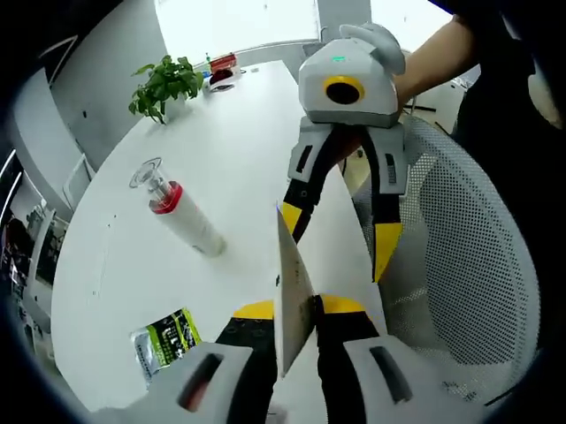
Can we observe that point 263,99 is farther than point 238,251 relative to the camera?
Yes

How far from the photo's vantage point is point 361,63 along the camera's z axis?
8.1cm

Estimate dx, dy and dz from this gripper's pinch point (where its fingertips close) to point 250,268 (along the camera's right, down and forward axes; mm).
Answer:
(-49, 32, 129)

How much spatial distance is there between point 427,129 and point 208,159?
0.455 m

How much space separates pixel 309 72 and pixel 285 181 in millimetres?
249

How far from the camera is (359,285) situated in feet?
0.720

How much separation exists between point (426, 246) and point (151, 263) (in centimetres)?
45.3

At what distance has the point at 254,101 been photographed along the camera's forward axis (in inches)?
24.70

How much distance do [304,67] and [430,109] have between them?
3.374m

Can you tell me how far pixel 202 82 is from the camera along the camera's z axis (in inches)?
28.79

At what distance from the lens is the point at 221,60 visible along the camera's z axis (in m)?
1.055

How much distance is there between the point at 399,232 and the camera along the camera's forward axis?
123 mm

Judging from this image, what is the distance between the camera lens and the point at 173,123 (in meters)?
0.666

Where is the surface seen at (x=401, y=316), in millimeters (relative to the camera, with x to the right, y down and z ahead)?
(160, 147, 194)

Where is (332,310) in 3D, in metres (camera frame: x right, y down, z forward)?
(0.024, 0.052, 0.086)

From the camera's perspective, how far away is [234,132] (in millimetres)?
490

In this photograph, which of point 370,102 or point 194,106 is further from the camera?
point 194,106

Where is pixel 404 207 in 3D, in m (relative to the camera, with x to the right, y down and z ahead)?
(0.170, -0.006, 0.234)

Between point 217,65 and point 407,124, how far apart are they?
1.516 m

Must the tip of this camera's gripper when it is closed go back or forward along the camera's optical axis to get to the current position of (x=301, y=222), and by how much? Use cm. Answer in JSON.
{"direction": "forward", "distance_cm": 3.4}

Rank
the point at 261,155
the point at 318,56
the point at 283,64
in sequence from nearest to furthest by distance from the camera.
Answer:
1. the point at 318,56
2. the point at 261,155
3. the point at 283,64

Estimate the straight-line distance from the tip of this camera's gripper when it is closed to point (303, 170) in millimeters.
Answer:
95

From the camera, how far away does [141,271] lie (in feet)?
0.865

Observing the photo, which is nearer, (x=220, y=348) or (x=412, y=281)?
(x=220, y=348)

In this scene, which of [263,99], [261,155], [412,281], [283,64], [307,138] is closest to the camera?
[307,138]

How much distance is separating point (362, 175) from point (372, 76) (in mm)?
1467

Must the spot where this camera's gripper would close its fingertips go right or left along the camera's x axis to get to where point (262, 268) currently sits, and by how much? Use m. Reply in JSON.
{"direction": "left", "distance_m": 0.033}
